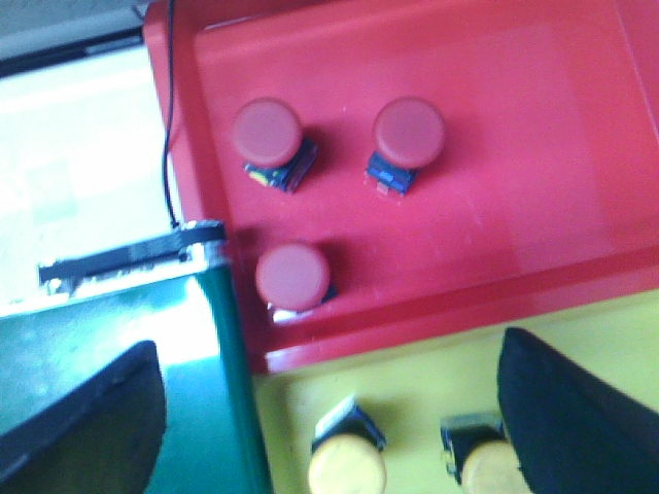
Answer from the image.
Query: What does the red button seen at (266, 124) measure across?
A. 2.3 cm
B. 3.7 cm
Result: B.
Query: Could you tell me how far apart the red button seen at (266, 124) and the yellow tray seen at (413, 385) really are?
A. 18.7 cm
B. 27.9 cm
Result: A.
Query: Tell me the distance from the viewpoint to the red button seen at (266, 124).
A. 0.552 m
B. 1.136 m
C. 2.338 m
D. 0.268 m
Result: D.
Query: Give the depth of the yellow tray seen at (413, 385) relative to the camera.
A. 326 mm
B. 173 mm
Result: A.
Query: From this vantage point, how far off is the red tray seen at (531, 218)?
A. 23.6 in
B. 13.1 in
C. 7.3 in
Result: B.
